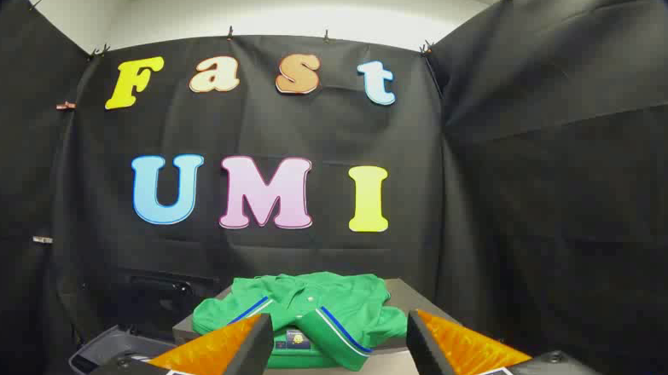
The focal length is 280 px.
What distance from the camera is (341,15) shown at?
4.446 ft

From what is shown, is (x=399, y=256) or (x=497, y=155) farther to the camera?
(x=399, y=256)

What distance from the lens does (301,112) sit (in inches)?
46.05

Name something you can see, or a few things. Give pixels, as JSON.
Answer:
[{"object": "crumpled green garment", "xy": [311, 314]}]

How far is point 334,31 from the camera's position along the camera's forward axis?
1314 millimetres

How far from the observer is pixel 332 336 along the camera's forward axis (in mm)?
283

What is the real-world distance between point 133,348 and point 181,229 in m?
0.57

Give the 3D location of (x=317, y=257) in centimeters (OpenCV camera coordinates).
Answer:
(-6.4, 31.3, 105.5)

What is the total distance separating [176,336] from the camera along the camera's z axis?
0.27 metres

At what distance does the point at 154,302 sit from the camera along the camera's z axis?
0.54 m

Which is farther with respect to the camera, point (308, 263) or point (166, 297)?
point (308, 263)

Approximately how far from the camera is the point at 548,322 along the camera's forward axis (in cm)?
57.1

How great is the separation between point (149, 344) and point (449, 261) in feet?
3.62

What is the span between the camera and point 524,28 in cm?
61.4

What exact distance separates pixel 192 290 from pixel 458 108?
3.976 ft

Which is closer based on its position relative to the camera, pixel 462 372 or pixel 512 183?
pixel 462 372

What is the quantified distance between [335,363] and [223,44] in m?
1.50

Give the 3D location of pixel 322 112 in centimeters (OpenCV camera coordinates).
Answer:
(-5.0, -38.2, 119.1)
